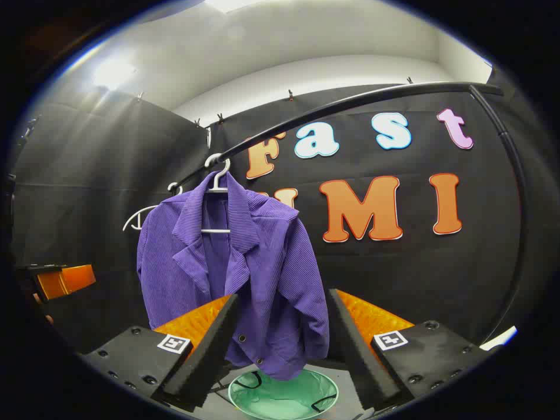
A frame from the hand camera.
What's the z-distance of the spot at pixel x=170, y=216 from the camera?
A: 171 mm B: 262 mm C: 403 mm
C
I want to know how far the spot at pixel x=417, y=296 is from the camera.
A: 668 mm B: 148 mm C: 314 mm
A
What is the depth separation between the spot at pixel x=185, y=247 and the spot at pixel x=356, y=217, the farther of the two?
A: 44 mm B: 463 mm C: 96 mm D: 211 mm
B
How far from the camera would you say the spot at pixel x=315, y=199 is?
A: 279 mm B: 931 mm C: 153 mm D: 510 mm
B
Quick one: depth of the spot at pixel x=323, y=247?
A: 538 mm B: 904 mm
B
